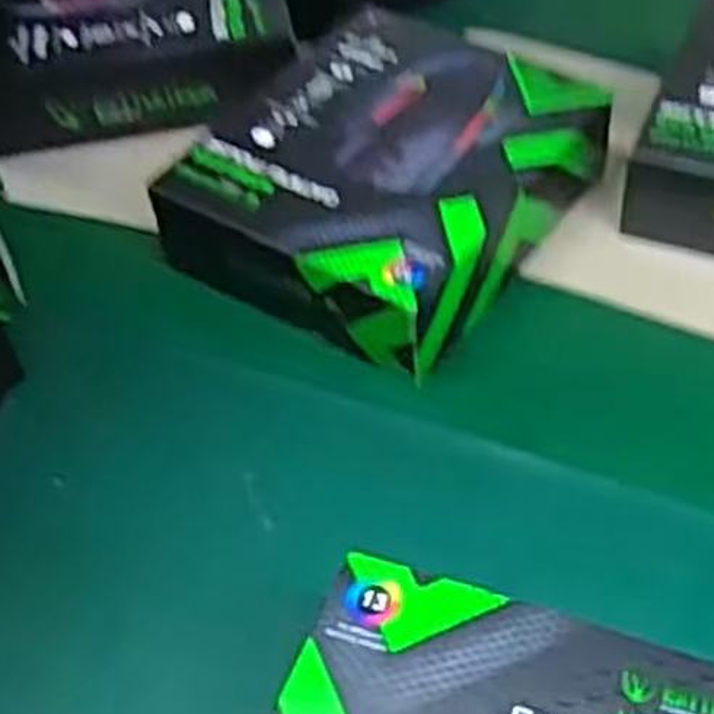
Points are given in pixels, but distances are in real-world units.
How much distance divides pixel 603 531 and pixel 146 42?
0.376m

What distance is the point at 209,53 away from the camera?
2.062ft

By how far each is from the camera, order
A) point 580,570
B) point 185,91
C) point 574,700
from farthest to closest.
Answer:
1. point 185,91
2. point 580,570
3. point 574,700

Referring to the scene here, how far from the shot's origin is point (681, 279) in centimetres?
54.0

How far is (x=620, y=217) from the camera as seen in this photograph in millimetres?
560

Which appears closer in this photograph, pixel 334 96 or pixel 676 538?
pixel 676 538

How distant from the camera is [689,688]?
0.334 metres

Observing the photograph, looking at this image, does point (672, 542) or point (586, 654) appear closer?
point (586, 654)

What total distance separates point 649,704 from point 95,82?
459 millimetres

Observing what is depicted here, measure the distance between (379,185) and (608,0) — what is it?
1.330ft

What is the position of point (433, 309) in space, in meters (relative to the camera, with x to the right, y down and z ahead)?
(0.034, -0.021, 0.490)

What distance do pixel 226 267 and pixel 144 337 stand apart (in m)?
0.051

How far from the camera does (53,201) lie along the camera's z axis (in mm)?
641

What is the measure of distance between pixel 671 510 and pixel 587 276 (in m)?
0.151

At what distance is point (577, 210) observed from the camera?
0.570 meters

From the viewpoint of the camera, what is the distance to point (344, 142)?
0.552 m

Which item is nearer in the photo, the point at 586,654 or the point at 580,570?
the point at 586,654

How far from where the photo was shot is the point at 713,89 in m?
0.550

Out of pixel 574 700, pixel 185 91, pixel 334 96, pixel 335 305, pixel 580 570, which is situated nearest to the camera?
pixel 574 700

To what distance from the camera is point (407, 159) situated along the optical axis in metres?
0.534

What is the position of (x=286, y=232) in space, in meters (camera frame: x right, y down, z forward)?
(-0.032, -0.057, 0.514)

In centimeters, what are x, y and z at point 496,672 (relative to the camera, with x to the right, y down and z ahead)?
(4.4, 10.1, 34.4)

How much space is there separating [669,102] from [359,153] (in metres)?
0.158
